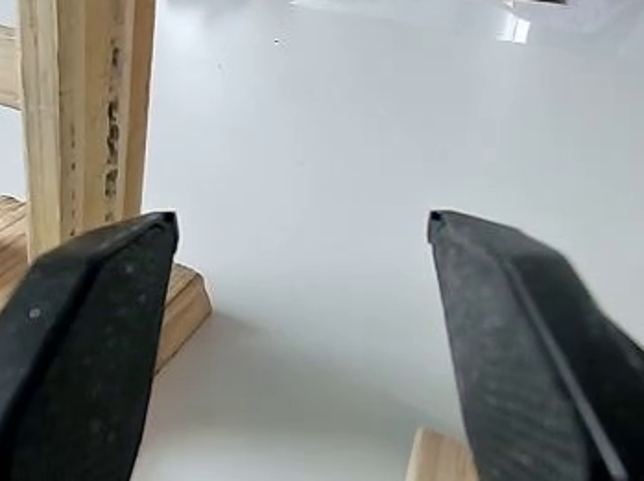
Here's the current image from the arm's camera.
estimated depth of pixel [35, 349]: 6 cm.
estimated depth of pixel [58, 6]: 13 cm.
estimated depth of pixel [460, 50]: 49 cm.
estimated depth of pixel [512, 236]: 8 cm.
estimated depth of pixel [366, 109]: 41 cm.
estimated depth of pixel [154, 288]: 9 cm.
